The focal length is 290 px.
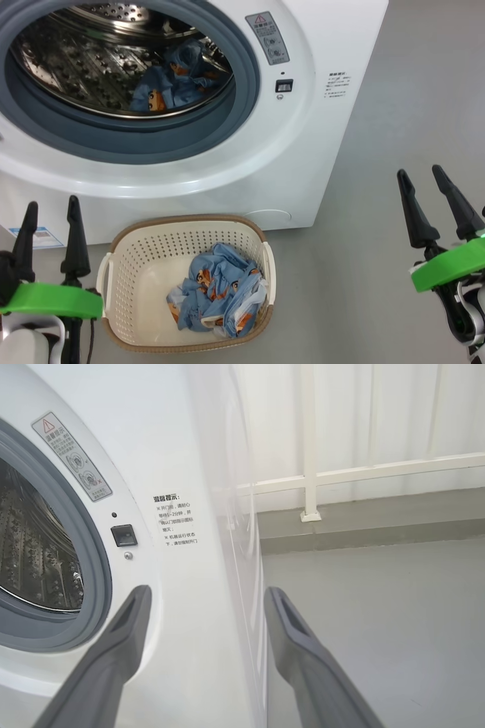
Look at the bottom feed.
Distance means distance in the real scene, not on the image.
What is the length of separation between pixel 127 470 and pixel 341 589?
0.795 meters

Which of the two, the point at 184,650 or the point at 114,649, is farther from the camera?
the point at 184,650

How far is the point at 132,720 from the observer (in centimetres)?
38.3

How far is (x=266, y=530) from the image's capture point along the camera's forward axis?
117.3cm

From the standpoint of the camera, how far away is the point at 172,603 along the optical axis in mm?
276

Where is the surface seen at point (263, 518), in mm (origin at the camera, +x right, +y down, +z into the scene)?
(89, -115, 1281)

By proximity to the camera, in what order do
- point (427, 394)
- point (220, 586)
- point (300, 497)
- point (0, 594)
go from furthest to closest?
1. point (300, 497)
2. point (427, 394)
3. point (0, 594)
4. point (220, 586)

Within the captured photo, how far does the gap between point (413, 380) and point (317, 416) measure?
295 mm

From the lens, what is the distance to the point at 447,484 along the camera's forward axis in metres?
1.203

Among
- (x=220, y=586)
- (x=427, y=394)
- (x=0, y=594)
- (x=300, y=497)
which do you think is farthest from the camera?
(x=300, y=497)

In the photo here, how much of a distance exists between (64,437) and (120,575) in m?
0.140

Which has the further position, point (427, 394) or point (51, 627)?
point (427, 394)

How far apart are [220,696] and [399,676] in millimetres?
444

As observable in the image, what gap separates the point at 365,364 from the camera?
38.92 inches

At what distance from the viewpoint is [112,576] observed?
29.1 centimetres

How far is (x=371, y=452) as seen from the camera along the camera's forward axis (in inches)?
43.38

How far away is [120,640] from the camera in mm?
73

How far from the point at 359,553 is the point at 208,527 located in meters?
0.926

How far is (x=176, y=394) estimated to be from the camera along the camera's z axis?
0.640 ft

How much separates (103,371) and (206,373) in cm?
7.8

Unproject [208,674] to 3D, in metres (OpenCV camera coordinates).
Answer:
(-0.040, 0.151, 0.320)

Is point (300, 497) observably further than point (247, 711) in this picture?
Yes

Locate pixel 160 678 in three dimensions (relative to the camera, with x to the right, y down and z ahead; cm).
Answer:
(-10.2, 16.6, 33.1)
